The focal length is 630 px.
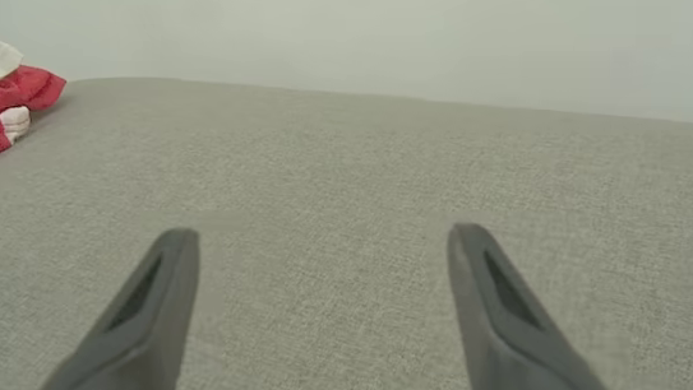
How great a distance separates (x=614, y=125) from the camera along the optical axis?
1.263 ft

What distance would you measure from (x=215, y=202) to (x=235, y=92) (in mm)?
207

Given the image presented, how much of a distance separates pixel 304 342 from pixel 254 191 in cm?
12.6

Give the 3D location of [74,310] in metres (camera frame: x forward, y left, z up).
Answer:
(0.283, 0.124, -0.053)

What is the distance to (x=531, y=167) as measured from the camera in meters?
0.34

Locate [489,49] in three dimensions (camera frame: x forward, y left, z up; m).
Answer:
(0.589, -0.134, 0.136)

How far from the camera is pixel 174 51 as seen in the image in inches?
30.60

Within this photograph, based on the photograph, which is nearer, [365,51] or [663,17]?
[663,17]

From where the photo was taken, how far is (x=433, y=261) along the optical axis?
0.27 metres

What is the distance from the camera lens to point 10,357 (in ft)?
0.87

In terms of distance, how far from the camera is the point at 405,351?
9.11 inches

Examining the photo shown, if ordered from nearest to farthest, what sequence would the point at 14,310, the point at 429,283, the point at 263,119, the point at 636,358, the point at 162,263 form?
the point at 162,263 → the point at 636,358 → the point at 429,283 → the point at 14,310 → the point at 263,119

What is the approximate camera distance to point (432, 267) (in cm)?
27.0

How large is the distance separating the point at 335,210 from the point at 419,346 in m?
0.11

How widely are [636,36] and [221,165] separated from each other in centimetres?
36.5

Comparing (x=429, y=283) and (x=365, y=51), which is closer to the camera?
(x=429, y=283)

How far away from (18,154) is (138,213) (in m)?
0.16

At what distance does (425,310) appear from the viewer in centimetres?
24.7

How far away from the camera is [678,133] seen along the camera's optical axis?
1.177ft

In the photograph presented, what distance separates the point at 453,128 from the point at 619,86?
9.15 inches

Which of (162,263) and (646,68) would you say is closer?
(162,263)

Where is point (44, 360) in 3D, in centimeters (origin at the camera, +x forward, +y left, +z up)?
(26.0, 12.8, -7.0)

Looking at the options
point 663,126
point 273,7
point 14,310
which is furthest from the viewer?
point 273,7
